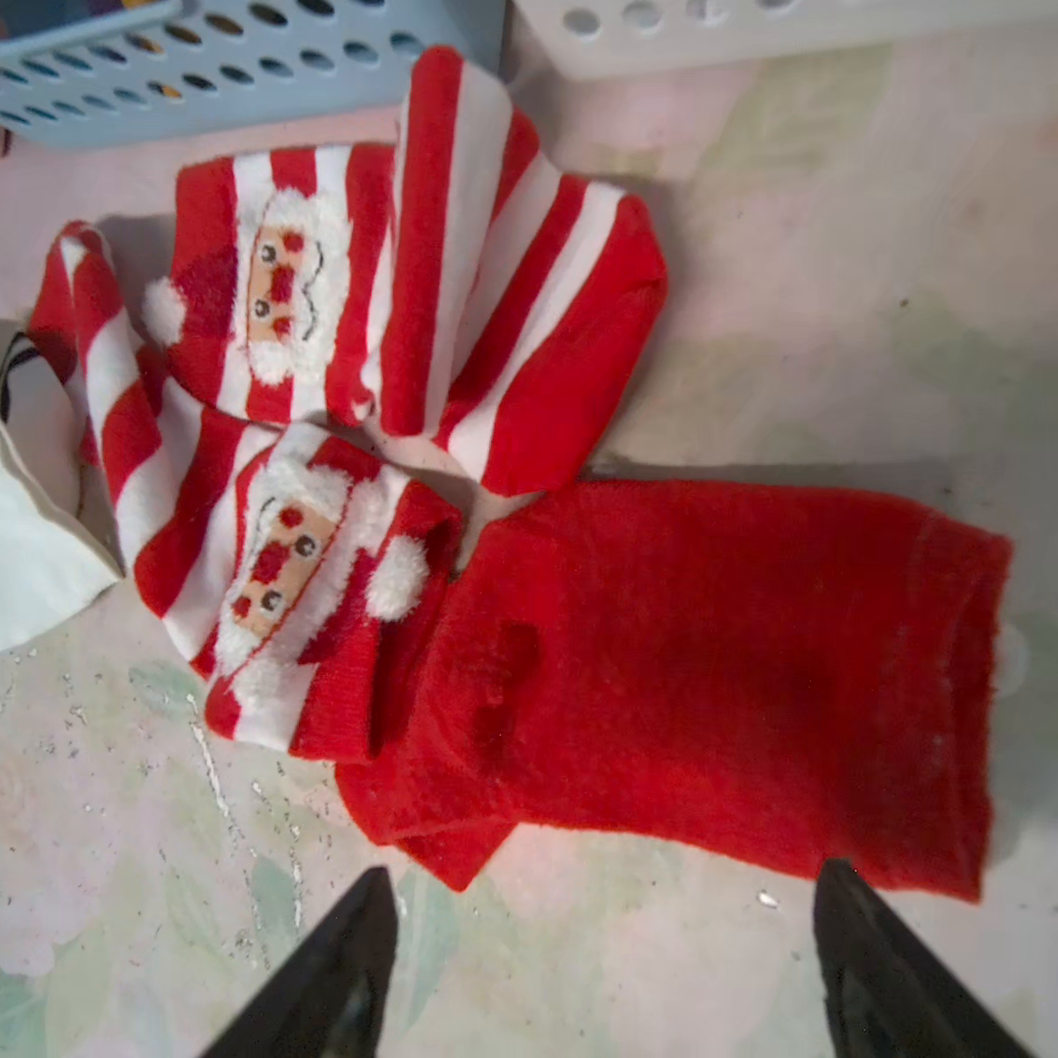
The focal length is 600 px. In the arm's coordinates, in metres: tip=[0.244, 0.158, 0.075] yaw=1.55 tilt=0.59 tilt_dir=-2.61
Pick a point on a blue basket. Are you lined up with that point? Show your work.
Blue basket: at (173, 68)
Spot straight below the gripper: (659, 787)
Error right in the image ≈ -0.137 m
Error up in the image ≈ 0.180 m
Image right, in the arm's axes = (cos(yaw), sin(yaw)) = (cos(1.55), sin(1.55)) = (0.021, 1.000)
Image up, in the arm's axes = (-sin(yaw), cos(yaw)) = (-1.000, 0.021)
Move = error right · image right + error up · image up = -0.137 · (0.021, 1.000) + 0.180 · (-1.000, 0.021) = (-0.183, -0.133) m
Goal = tip + move = (0.244, 0.158) + (-0.183, -0.133) = (0.061, 0.025) m
Length of the move = √((-0.183)² + (-0.133)²) = 0.226 m
Lined up (within 0.02 m)? 0.226 ≥ 0.02, so no
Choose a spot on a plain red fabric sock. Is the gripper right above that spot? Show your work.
Plain red fabric sock: at (708, 663)
Spot straight below the gripper: (659, 787)
Error right in the image ≈ 0.011 m
Error up in the image ≈ 0.027 m
Image right, in the arm's axes = (cos(yaw), sin(yaw)) = (cos(1.55), sin(1.55)) = (0.021, 1.000)
Image up, in the arm's axes = (-sin(yaw), cos(yaw)) = (-1.000, 0.021)
Move = error right · image right + error up · image up = 0.011 · (0.021, 1.000) + 0.027 · (-1.000, 0.021) = (-0.027, 0.012) m
Goal = tip + move = (0.244, 0.158) + (-0.027, 0.012) = (0.217, 0.170) m
Length of the move = √((-0.027)² + 0.012²) = 0.030 m
Lined up (within 0.02 m)? 0.030 ≥ 0.02, so no
